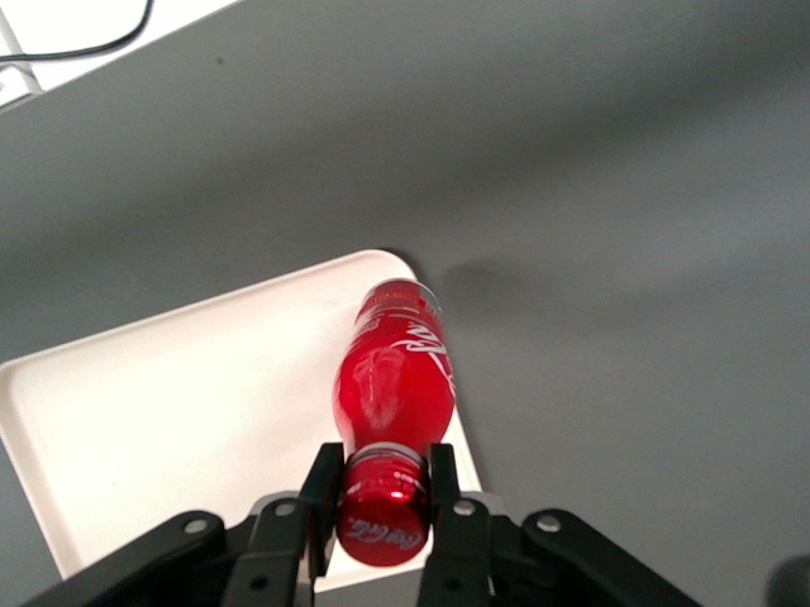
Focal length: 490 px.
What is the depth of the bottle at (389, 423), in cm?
18.8
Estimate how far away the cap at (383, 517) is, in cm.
13.3
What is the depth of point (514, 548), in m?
0.102
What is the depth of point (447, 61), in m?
0.355
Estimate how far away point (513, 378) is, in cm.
38.9
